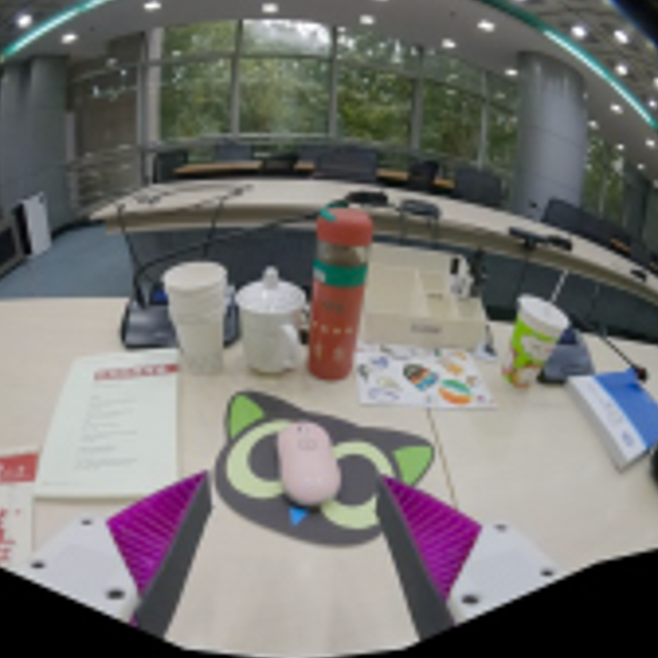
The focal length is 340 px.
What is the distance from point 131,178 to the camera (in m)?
4.076

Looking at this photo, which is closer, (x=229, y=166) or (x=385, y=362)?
(x=385, y=362)

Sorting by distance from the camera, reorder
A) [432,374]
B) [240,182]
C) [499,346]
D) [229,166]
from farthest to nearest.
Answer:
[229,166]
[240,182]
[499,346]
[432,374]

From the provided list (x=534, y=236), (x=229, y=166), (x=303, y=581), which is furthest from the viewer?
(x=229, y=166)

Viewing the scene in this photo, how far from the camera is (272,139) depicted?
4.285 meters

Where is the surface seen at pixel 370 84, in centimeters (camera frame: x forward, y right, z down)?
(401.5, 69.9, -357.8)

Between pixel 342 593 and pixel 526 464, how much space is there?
28.3 cm

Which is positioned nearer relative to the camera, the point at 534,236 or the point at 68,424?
the point at 68,424

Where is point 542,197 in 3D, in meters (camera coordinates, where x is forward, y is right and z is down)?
(3.251, 2.577, -1.588)

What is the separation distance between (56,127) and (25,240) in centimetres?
195.1

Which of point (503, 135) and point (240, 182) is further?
point (503, 135)

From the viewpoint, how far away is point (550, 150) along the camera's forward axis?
9.519 ft

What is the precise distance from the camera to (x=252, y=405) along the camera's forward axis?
1.339ft

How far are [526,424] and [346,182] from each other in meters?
2.234

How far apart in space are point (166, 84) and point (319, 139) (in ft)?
7.966

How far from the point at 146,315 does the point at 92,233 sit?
427.6cm

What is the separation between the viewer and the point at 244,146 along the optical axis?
3.510m

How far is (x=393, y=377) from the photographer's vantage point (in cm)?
48.5

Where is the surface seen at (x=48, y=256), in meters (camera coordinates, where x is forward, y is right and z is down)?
(2.879, -3.162, -0.913)

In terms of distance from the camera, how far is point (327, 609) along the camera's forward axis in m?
0.212

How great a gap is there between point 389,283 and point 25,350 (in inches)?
26.62

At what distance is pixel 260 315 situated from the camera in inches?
15.88

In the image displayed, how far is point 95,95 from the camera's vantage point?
3.194 meters
